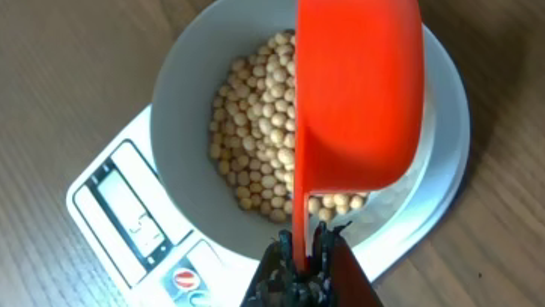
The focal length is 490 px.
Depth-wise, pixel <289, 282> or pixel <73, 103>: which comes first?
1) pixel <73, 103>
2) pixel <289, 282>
2
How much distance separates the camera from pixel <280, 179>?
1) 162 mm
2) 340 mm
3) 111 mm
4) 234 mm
4
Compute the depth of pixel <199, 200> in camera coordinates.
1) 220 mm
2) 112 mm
1
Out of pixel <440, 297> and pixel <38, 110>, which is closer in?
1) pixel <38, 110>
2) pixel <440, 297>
2
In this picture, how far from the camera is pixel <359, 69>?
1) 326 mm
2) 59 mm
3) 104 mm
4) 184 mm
3
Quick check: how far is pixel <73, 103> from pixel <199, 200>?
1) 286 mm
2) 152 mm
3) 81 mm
2
